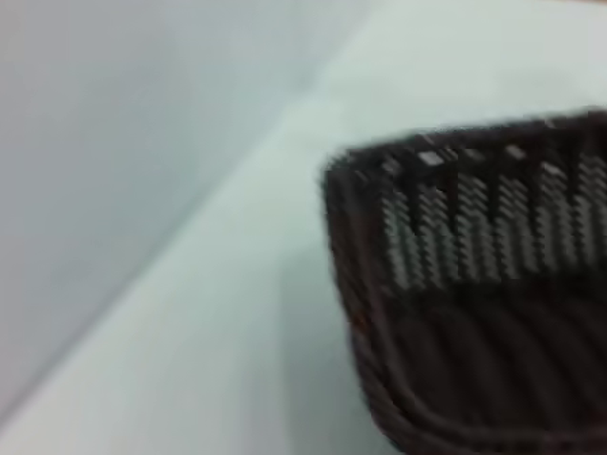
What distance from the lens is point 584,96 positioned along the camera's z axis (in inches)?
27.29

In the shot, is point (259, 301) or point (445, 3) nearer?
point (259, 301)

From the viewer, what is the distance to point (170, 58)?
19.43 inches

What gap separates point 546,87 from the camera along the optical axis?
0.707 m

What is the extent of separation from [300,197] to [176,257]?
0.103 metres

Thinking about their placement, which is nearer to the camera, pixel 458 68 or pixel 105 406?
pixel 105 406

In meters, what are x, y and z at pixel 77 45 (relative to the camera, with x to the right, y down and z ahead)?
(-0.114, -0.093, 0.416)

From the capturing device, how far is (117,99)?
0.456 metres

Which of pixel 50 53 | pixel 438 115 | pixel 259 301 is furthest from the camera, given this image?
pixel 438 115

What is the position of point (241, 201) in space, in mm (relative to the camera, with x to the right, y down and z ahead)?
(-43, -18, 570)

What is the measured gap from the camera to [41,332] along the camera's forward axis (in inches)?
17.61

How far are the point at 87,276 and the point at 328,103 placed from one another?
290 millimetres

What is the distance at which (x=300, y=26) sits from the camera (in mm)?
644

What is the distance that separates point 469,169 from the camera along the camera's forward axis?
1.586 feet

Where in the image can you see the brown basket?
(501, 351)

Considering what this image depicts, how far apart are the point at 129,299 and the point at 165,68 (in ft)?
0.468

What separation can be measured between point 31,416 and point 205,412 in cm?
9.2

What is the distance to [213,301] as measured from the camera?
50.5 cm
